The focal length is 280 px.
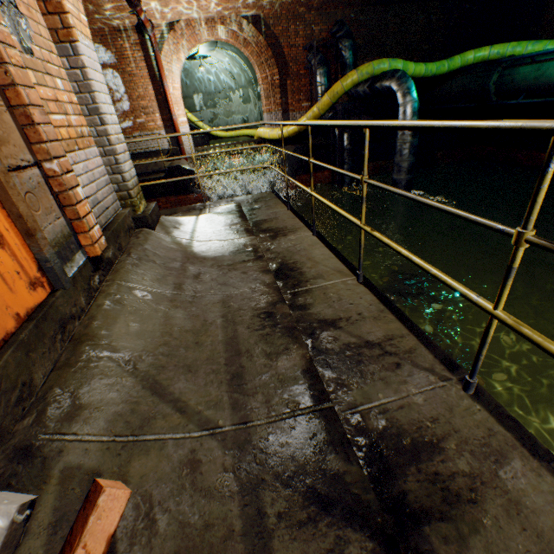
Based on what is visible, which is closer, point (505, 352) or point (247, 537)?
point (247, 537)

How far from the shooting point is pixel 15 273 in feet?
4.47

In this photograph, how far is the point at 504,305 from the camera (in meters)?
9.50

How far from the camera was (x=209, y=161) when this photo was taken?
39.6 ft

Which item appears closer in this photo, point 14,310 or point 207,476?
point 207,476

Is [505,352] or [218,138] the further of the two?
[218,138]

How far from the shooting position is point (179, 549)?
957mm

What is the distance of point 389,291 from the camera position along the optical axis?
34.9ft

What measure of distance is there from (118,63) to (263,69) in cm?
515

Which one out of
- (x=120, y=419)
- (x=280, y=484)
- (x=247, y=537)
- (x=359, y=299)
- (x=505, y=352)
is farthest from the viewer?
(x=505, y=352)

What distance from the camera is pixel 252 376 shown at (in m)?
1.63

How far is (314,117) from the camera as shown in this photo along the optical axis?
31.3ft

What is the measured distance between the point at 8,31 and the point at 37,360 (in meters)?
1.82

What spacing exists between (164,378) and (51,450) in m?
0.54

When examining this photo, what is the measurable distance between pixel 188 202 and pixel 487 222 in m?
10.3

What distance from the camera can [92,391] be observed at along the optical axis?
1343 mm

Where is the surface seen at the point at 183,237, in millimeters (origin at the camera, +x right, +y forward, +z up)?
(-1160, 3420, 486)

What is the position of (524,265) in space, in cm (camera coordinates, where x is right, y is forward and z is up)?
(930, 1042, 44)

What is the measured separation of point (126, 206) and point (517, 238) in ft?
11.4

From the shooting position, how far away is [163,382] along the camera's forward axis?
1526mm

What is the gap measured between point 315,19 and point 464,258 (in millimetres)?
11153

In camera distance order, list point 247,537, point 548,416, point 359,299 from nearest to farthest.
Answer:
point 247,537, point 359,299, point 548,416

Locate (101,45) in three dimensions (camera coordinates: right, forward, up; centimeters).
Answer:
(-591, 934, 780)
